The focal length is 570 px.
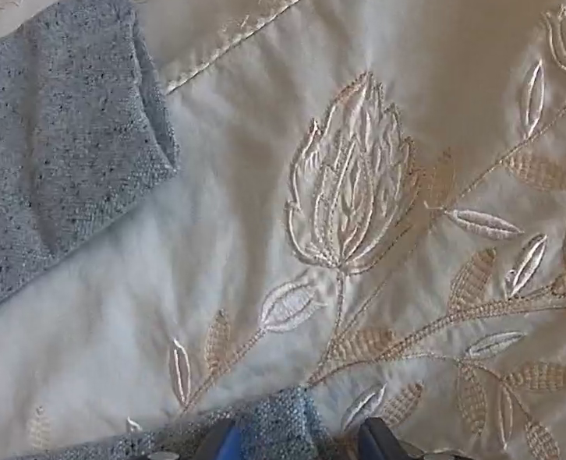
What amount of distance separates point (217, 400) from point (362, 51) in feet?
0.37

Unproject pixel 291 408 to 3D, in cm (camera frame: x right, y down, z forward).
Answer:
(0.2, 4.7, 15.0)

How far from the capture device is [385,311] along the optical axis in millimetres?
156

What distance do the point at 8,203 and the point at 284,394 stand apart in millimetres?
127

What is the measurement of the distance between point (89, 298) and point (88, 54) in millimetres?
107

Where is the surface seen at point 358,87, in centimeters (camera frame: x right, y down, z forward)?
(2.2, -4.3, 17.3)

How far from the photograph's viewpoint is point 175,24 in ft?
0.71

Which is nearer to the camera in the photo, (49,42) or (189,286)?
(189,286)

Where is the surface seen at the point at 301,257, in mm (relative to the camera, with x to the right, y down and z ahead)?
(5, 8, 168)

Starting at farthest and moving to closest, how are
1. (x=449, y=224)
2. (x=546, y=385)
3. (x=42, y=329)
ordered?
(x=42, y=329) > (x=449, y=224) > (x=546, y=385)

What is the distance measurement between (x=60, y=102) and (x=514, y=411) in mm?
194

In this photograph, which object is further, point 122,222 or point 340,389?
point 122,222

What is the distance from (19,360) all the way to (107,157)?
7.5 centimetres

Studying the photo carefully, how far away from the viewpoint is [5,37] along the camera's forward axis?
0.845 ft

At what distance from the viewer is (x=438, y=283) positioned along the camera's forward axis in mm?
152

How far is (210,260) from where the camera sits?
0.17 meters

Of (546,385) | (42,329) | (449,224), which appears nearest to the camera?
(546,385)

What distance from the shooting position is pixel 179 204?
0.598 ft

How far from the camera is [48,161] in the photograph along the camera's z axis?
203mm

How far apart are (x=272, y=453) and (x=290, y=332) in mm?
34

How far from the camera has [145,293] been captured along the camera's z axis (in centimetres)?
17.5

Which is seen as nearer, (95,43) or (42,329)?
(42,329)

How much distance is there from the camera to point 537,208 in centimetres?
14.3
